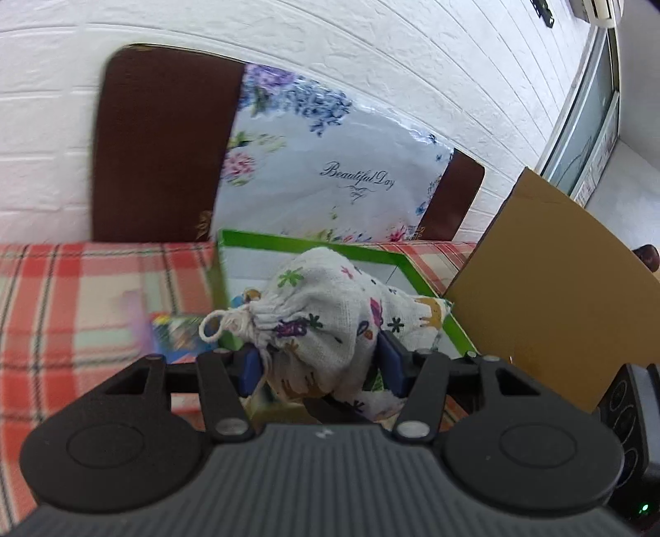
Less than 12 inches between the lens and the floral plastic bag at (330, 165)? Return a boolean.
=> false
distance from camera to the blurred colourful pack at (177, 335)?
=> 9.7 inches
Please tell me the depth of the cardboard sheet at (557, 289) as seen from the camera.
=> 10.3 inches
Based on this photo, what's the distance between the cardboard sheet at (557, 289) and the red plaid tablecloth at (62, 289)?
=> 21.0 inches
So how far away from us is pixel (459, 74) in this picture?
=> 19.1 inches
